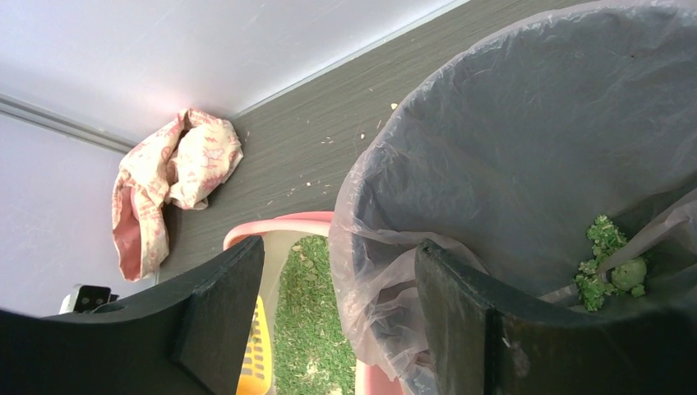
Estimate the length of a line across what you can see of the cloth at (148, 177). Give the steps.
Real size ~ 16.9 cm
Opposite edges: (124, 158), (187, 208)
Apparent size = sqrt((187 - 124)**2 + (208 - 158)**2) = 80 px
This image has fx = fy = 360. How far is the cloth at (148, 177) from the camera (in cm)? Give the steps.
Depth = focal length * real size / apparent size = 360 * 16.9 / 80 = 76.0 cm
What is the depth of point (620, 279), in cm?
30.4
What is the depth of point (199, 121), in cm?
73.4
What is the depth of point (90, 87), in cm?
69.8
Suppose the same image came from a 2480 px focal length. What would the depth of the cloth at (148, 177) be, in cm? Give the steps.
Depth = focal length * real size / apparent size = 2480 * 16.9 / 80 = 523.9 cm
